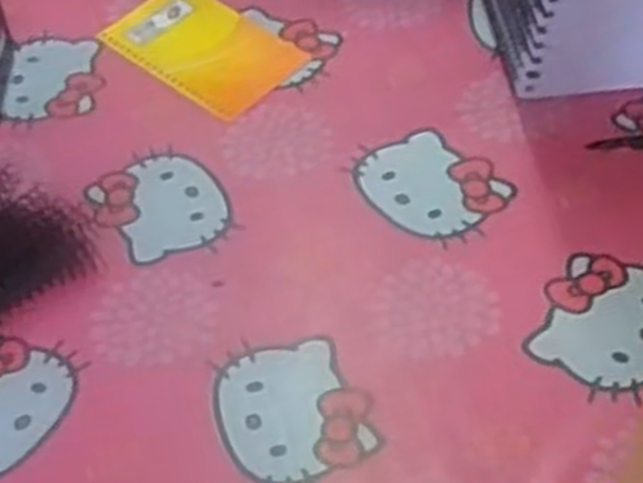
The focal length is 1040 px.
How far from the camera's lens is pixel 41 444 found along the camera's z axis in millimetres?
516

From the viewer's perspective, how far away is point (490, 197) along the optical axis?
1.987 ft

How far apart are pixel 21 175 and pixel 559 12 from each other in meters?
0.333

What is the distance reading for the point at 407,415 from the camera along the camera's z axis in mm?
519

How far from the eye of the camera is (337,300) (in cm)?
56.4

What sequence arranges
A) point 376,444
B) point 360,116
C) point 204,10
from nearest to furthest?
1. point 376,444
2. point 360,116
3. point 204,10

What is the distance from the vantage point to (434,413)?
1.706 feet

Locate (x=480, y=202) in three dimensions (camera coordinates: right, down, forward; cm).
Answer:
(9.1, -2.2, 60.3)

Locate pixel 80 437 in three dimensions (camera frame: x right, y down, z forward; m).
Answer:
(-0.120, 0.098, 0.516)

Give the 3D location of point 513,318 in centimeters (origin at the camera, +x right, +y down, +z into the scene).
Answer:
(10.1, 4.0, 55.2)

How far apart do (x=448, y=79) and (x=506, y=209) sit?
0.114m

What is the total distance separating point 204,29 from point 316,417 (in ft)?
1.029

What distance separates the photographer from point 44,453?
1.678 ft

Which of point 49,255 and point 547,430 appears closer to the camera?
point 547,430

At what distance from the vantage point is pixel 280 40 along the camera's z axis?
700 mm

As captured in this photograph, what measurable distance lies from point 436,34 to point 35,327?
0.325 metres

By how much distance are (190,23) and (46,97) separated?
0.113m

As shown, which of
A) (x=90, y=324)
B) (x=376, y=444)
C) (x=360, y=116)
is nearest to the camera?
(x=376, y=444)

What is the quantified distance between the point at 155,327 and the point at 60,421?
0.071 metres

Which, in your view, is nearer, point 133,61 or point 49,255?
point 49,255

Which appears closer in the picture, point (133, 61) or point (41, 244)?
point (41, 244)

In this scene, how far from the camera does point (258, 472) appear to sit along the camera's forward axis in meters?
0.499

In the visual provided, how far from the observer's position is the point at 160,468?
19.76 inches
